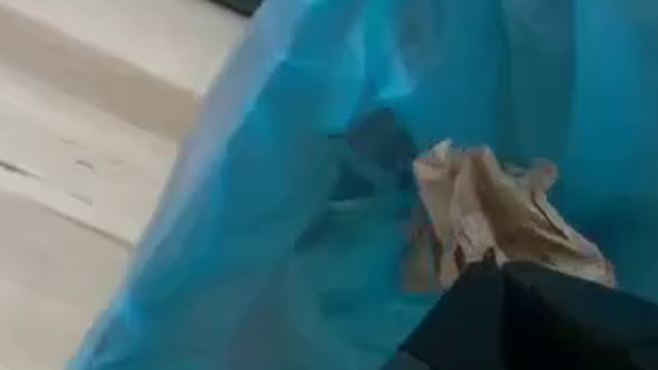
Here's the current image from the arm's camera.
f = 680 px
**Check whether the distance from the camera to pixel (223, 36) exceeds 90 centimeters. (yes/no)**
no

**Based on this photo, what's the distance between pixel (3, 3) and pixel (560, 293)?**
38.9 centimeters

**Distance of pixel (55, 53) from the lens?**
39.5 centimeters

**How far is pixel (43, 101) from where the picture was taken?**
39.2 centimeters

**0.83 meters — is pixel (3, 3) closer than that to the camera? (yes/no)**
yes

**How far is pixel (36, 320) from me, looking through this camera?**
38.2 centimeters

